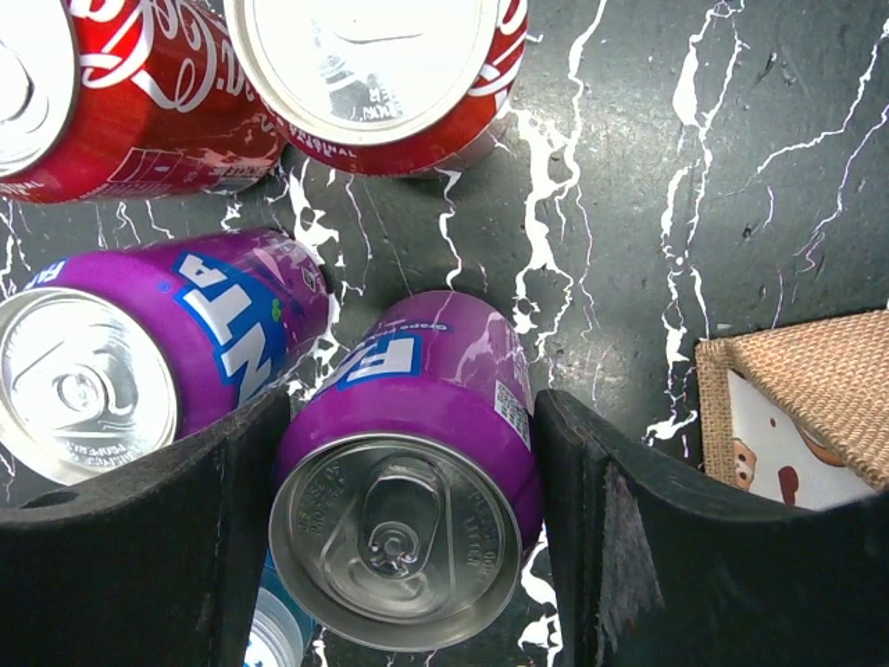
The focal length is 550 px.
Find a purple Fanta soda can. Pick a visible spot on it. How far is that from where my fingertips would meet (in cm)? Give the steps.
Where the fingertips would meet: pixel (415, 400), depth ≈ 14.9 cm
Purple Fanta soda can: pixel (406, 521), depth ≈ 11.2 cm
Forward = object depth − fingertip depth = 11.2 − 14.9 = -3.7 cm
Right of the fingertips ≈ 0.0 cm
Down from the fingertips ≈ 2.1 cm
Distance = √(forward² + right² + down²) = √((-3.7)² + 0.0² + 2.1²) = 4.3 cm
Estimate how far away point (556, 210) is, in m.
0.221
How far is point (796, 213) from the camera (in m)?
0.213
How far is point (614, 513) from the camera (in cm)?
8.4
